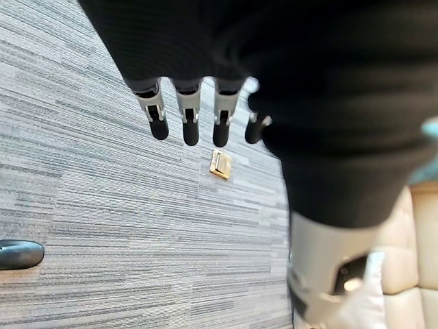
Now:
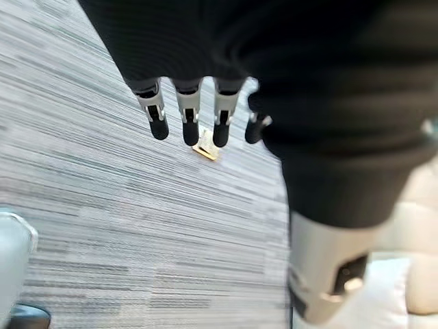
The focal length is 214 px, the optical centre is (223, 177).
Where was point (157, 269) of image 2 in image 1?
[193, 282]
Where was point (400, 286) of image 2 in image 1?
[377, 274]
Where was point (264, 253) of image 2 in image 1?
[270, 254]
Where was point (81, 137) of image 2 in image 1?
[123, 174]
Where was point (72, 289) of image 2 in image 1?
[130, 312]
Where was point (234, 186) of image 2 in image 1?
[244, 200]
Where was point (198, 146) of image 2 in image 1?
[214, 168]
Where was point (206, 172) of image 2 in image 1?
[222, 191]
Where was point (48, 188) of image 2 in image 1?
[101, 226]
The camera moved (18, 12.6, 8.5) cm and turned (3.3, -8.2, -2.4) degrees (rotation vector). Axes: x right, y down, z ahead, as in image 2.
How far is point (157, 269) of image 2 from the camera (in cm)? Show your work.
Match in image 1: (193, 282)
Lens distortion: small
Corrected for the turn = (193, 282) rotated by (-3.3, 8.2, 2.4) degrees = (219, 296)
Parallax in x = 219 - 157 = 62 px
Pixels from centre = 219 - 223 = -4 px
Depth = (focal length * move right - pixels from centre * move ahead) / parallax = (214 * 18 - (-4) * 8.5) / 62 = (3852 - (-34)) / 62 = 3886 / 62 = 62.7 cm
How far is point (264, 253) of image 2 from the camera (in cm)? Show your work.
Match in image 1: (270, 254)
Lens distortion: small
Corrected for the turn = (270, 254) rotated by (-3.3, 8.2, 2.4) degrees = (301, 275)
Parallax in x = 301 - 264 = 37 px
Pixels from centre = 301 - 223 = 78 px
Depth = (focal length * move right - pixels from centre * move ahead) / parallax = (214 * 18 - 78 * 8.5) / 37 = (3852 - 663) / 37 = 3189 / 37 = 86.2 cm
